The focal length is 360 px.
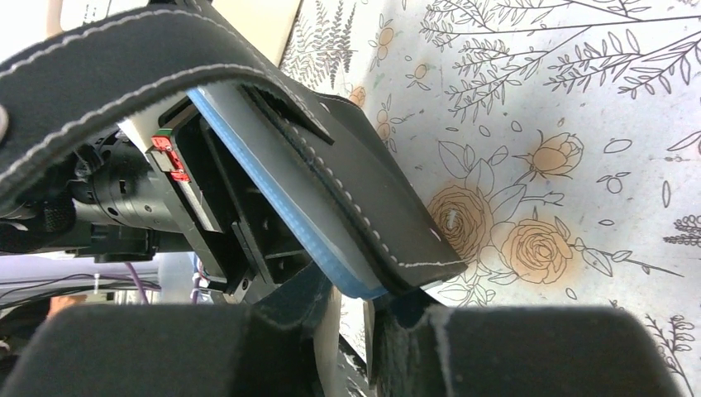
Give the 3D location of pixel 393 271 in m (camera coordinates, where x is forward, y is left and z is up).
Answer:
(0.089, -0.010, -0.017)

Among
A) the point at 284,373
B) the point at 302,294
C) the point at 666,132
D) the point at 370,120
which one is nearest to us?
the point at 284,373

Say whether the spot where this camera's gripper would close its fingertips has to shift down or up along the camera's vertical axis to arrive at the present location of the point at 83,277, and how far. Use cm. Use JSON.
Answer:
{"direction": "down", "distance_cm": 12.6}

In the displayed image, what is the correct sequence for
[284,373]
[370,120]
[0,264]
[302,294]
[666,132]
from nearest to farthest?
[284,373] → [302,294] → [666,132] → [370,120] → [0,264]

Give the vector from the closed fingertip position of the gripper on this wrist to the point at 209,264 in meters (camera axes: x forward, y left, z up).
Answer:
(0.021, 0.068, -0.011)

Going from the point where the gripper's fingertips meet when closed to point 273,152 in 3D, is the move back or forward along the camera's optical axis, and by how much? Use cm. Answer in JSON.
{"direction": "back", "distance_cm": 5.7}

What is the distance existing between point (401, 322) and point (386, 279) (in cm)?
2.5

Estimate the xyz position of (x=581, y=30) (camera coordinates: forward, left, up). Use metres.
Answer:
(0.137, -0.088, 0.067)

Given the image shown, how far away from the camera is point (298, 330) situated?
6.0cm

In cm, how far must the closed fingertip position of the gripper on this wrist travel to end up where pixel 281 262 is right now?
5.0

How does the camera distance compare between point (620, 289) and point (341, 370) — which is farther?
point (341, 370)

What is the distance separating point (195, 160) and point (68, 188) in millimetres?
102

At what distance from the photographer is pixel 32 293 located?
0.636m

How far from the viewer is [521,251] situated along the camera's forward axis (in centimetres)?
15.2

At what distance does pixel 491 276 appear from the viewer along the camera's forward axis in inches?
6.38

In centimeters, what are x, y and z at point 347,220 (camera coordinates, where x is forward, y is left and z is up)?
(9.2, 0.2, -0.5)

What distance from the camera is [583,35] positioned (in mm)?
137

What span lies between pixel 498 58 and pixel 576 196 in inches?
2.85

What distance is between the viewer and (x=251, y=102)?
0.092m

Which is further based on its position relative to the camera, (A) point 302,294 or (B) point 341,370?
(B) point 341,370

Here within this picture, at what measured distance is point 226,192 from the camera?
149 mm

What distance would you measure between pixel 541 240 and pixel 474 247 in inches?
1.25

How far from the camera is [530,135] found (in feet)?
0.496

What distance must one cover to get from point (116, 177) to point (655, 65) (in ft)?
0.735

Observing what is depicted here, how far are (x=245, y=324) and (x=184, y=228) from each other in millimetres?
132

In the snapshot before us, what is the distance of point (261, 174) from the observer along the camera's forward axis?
9.1 centimetres

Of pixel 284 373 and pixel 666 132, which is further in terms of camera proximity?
pixel 666 132
